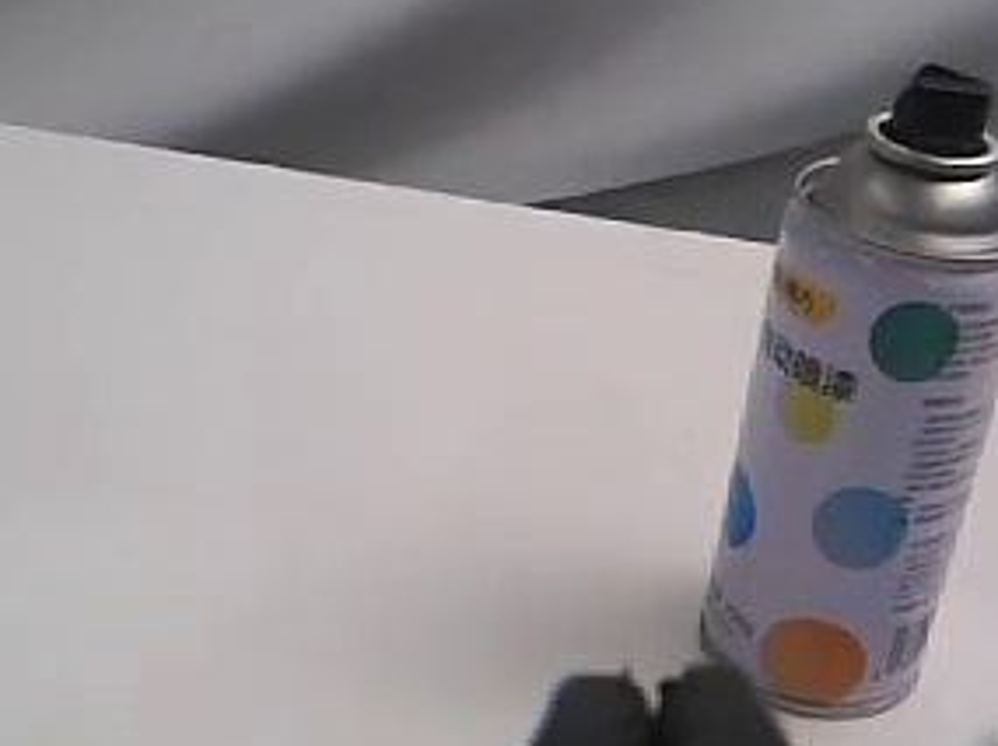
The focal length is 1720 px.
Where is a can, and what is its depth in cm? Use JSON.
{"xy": [863, 474], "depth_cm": 39.6}
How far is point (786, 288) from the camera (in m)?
0.394
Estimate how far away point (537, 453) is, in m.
0.528
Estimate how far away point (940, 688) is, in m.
0.456
